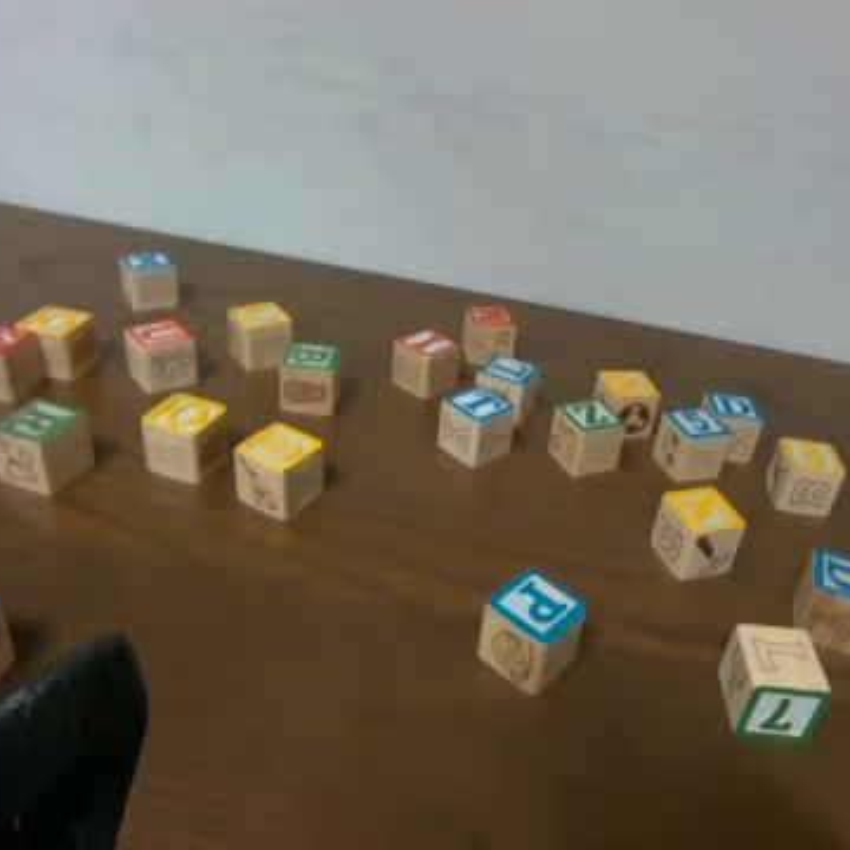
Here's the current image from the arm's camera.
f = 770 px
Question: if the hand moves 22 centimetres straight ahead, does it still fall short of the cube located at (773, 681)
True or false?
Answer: false

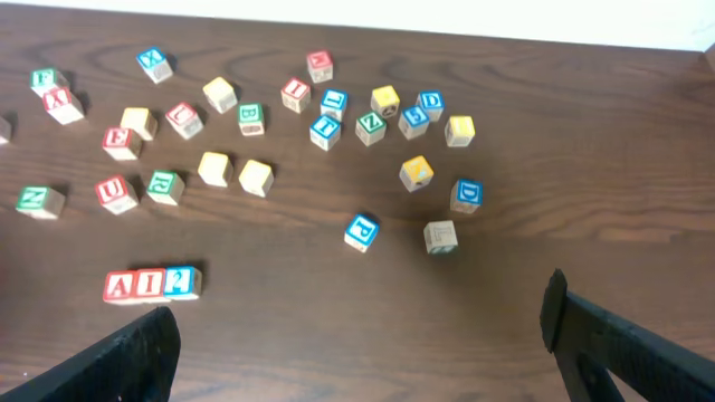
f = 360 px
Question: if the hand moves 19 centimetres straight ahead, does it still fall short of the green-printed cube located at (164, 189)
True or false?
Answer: true

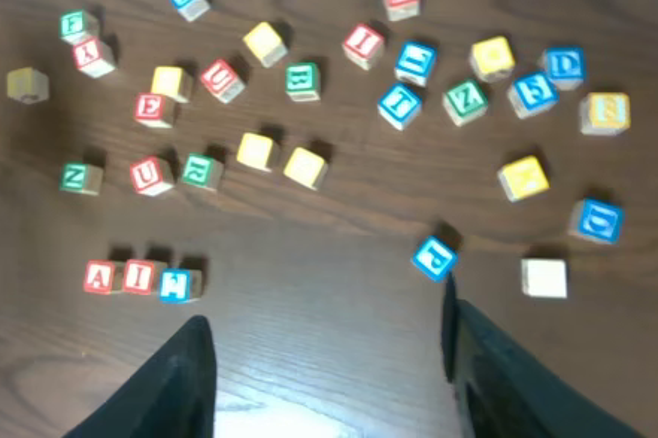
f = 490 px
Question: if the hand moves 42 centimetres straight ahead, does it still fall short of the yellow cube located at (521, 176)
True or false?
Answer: false

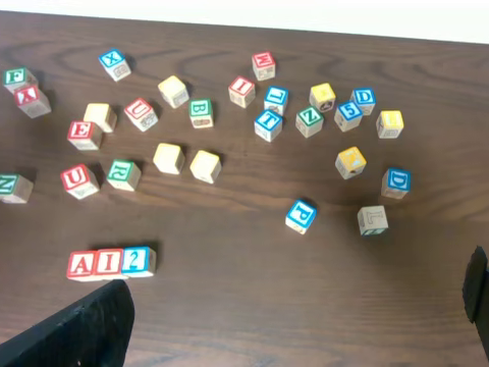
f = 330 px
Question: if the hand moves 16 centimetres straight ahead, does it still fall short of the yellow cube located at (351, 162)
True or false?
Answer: true

